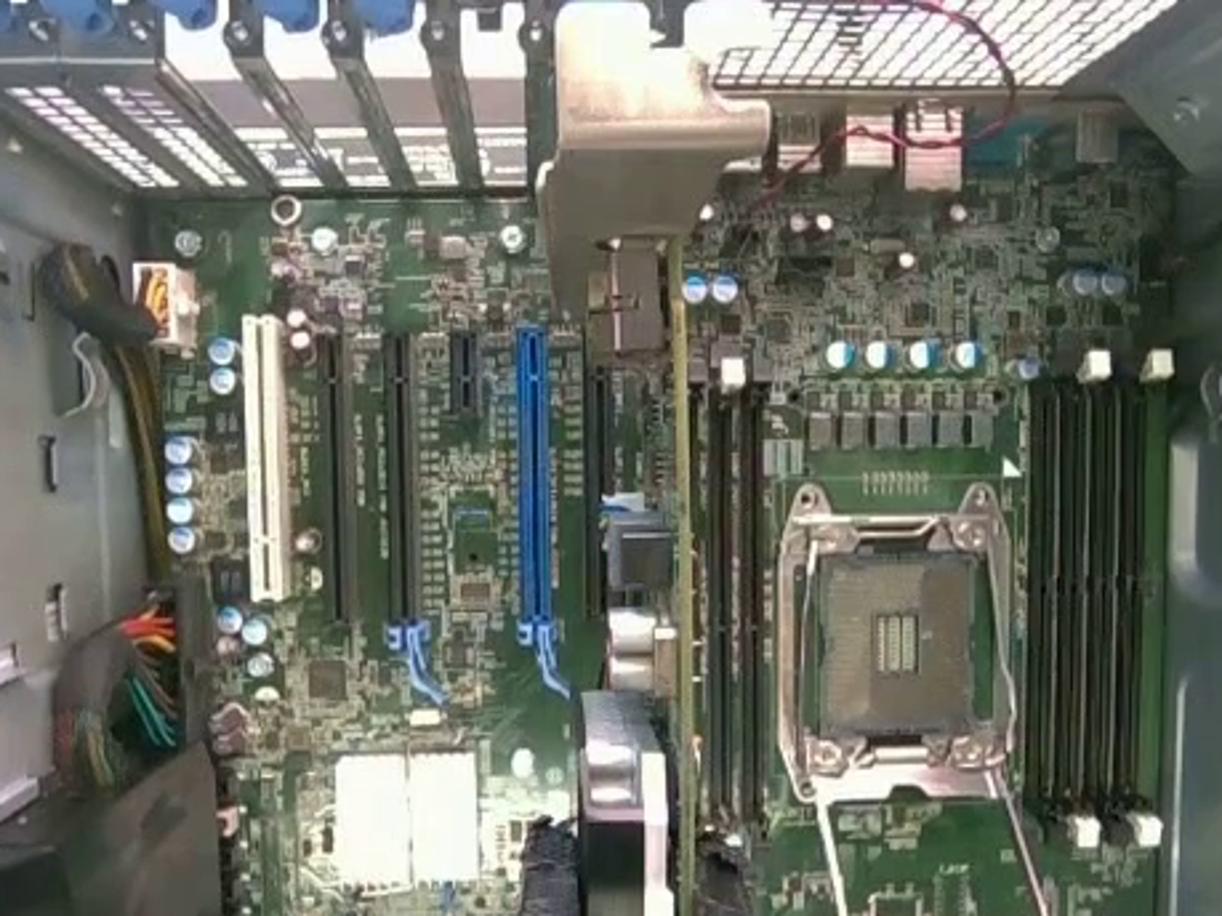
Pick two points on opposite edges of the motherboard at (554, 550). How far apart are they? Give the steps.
True span ≈ 31.5 cm
Endpoints: (173, 543), (1158, 563)
Span in pixels = √((1158 − 173)² + (563 − 543)²) = 985 px
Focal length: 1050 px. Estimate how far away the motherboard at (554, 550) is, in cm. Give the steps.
Depth = focal length × true span ÷ span in pixels = 1050 × 31.5 ÷ 985 = 33.6 cm
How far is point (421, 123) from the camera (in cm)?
26.3
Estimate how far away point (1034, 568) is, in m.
0.338
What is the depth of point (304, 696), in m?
0.333
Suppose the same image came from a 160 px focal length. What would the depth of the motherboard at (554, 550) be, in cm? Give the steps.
Depth = focal length × true span ÷ span in pixels = 160 × 31.5 ÷ 985 = 5.1 cm
